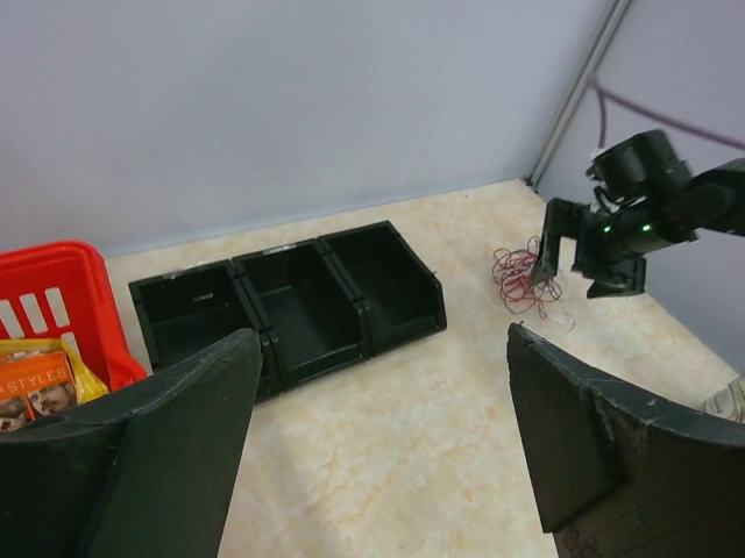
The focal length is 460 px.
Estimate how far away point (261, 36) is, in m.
0.56
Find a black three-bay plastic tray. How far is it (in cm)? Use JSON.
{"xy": [332, 301], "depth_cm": 61.8}
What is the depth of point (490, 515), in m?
0.49
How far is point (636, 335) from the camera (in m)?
0.73
